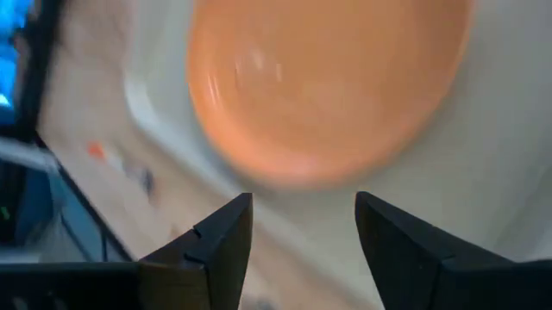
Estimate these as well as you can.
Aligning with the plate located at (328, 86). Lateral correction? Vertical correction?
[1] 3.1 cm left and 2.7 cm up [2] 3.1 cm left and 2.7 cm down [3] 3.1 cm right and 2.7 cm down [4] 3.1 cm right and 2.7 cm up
4
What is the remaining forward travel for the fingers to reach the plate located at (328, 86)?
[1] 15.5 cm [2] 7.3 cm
1
